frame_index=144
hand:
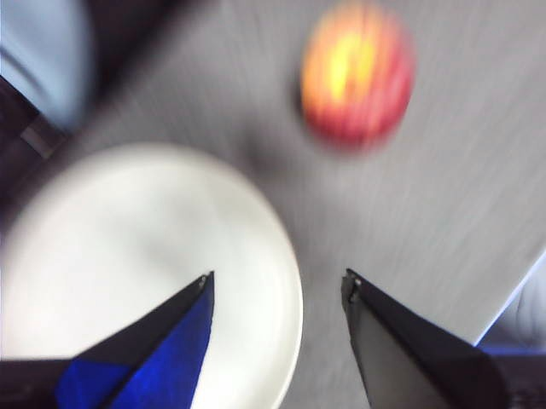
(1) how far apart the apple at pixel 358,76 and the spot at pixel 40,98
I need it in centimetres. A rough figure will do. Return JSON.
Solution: {"result_cm": 25}
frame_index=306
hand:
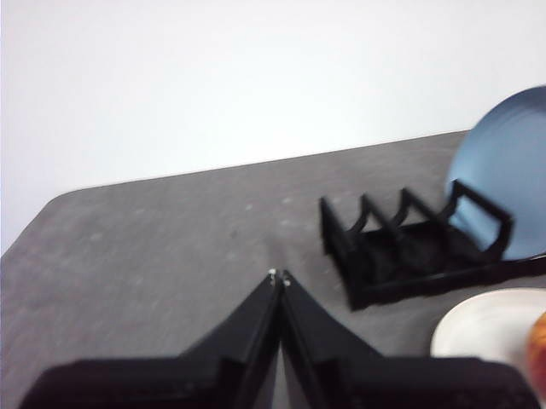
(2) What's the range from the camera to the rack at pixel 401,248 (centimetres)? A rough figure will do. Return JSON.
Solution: {"result_cm": 39}
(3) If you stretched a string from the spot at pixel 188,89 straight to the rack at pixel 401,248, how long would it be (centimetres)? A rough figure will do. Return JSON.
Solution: {"result_cm": 53}
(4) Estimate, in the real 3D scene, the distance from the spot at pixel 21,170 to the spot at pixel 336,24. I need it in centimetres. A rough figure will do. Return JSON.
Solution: {"result_cm": 66}
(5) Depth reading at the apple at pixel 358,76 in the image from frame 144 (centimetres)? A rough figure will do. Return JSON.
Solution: {"result_cm": 25}
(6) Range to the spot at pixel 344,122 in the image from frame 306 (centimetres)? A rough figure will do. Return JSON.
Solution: {"result_cm": 82}
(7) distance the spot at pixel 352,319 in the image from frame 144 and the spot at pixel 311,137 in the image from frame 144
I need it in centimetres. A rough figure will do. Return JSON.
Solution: {"result_cm": 20}
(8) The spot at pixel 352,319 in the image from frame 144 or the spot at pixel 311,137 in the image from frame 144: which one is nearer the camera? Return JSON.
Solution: {"result": "spot at pixel 352,319 in the image from frame 144"}
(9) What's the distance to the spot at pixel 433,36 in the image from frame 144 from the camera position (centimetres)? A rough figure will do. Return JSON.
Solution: {"result_cm": 31}
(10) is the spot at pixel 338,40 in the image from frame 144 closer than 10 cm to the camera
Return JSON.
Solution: {"result": false}
